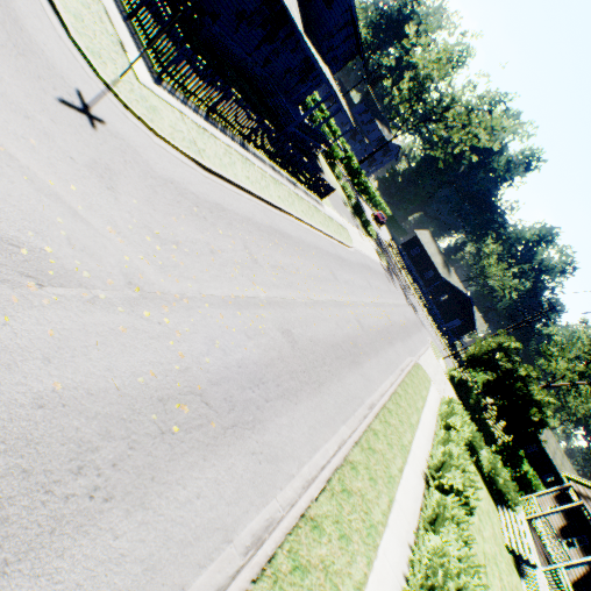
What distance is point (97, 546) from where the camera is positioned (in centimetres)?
366

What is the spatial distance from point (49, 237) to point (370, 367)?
1256cm

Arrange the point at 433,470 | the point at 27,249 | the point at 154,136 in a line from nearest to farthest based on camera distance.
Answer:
1. the point at 27,249
2. the point at 154,136
3. the point at 433,470

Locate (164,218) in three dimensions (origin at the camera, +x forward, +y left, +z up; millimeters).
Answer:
(7948, 2748, 1610)

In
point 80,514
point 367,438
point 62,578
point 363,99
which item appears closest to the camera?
point 62,578

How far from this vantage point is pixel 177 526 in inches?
177

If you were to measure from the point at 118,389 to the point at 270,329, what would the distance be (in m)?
4.87

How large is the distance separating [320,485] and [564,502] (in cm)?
3489

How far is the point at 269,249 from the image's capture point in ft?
40.6

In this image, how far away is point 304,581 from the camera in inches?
220

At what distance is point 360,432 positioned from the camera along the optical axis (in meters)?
10.5

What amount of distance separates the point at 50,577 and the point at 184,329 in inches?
152

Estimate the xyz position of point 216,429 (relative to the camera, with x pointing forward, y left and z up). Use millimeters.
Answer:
(5933, 1267, -2182)

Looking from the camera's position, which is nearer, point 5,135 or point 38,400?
point 38,400

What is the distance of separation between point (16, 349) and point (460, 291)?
2583 inches

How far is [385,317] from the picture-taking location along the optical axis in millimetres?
24166

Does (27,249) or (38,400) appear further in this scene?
(27,249)

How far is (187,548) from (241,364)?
11.4ft

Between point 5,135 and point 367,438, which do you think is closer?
point 5,135

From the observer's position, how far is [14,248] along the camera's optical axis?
15.3 feet

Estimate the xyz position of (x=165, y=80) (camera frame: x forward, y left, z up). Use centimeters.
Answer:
(1209, 407, 672)

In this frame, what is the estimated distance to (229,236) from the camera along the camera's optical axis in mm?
10264

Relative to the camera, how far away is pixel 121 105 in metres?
8.96
